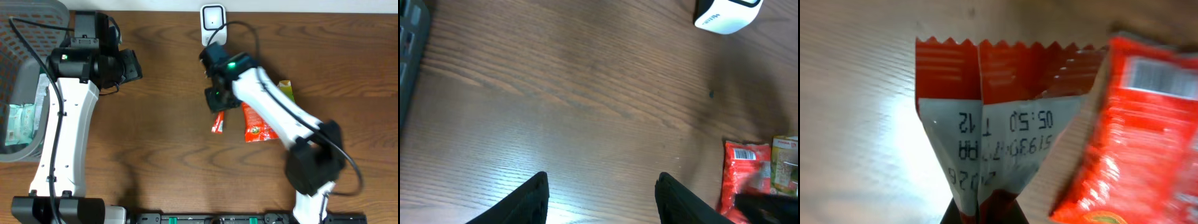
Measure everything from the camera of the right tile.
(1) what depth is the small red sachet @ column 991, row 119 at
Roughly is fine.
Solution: 3 in
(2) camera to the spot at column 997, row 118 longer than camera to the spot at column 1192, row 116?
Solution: nope
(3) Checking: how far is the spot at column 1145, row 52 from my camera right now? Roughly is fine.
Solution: 7 in
